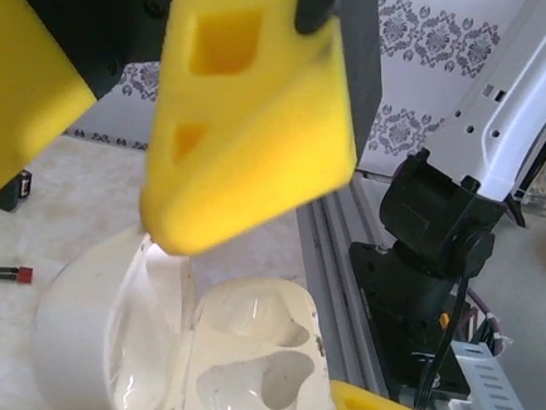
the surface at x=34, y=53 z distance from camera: 12 cm.
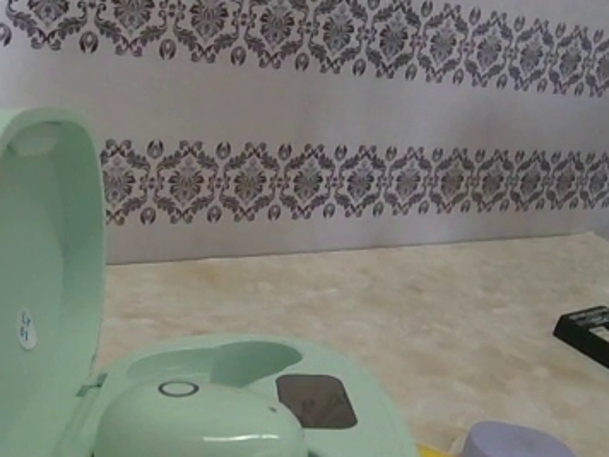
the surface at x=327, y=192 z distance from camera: 63 cm.
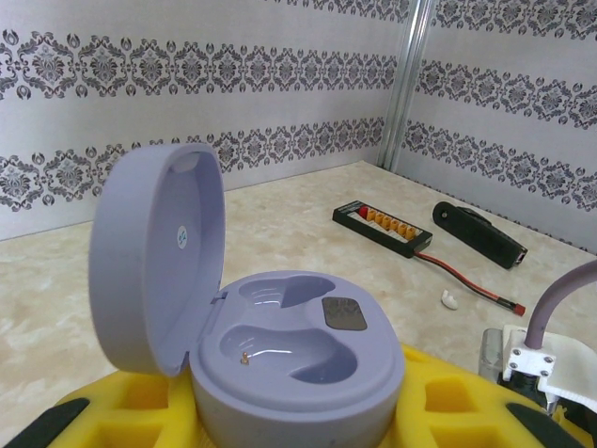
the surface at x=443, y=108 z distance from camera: 82 cm.
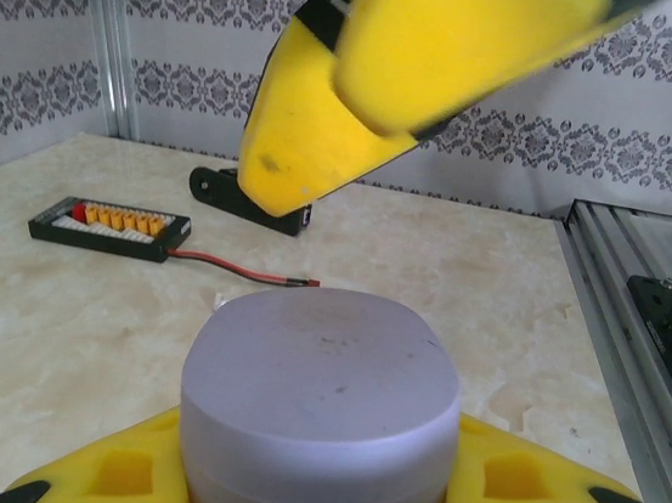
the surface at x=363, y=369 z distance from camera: 6 cm.
